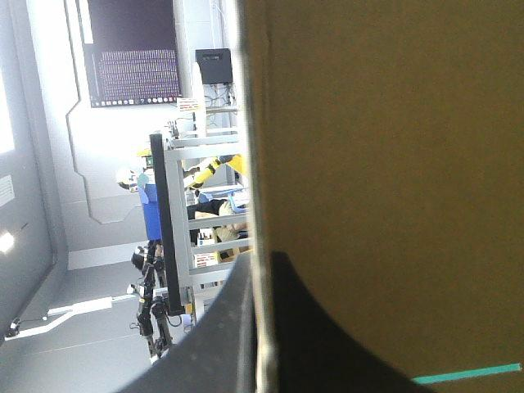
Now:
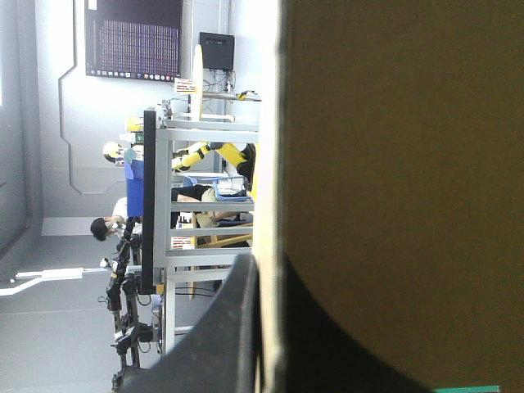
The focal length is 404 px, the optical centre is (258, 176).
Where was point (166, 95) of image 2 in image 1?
[171, 116]
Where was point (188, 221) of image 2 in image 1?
[209, 237]
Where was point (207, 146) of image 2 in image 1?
[217, 161]
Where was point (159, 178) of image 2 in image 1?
[173, 199]
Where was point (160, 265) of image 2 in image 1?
[186, 284]
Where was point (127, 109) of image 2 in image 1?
[135, 135]
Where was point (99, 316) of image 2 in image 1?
[131, 343]
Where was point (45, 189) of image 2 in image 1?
[66, 224]
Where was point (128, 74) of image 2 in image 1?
[131, 101]
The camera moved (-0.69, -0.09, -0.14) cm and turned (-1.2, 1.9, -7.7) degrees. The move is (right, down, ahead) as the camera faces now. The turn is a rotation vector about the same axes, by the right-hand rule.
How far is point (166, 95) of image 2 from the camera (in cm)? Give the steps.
In image 1: (171, 116)
Lens distortion: small
With the camera's turn undone = (171, 116) rotated by (1.2, -1.9, 7.7) degrees = (166, 95)
Disparity in x = 166 - 166 = 0 px, too small to triangulate
Depth by eye: about 481.5 cm
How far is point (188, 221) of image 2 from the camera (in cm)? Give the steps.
In image 1: (209, 237)
Lens distortion: small
With the camera's turn undone = (209, 237) rotated by (1.2, -1.9, 7.7) degrees = (188, 221)
Disparity in x = 188 - 188 = 0 px, too small to triangulate
Depth by eye: about 345.7 cm
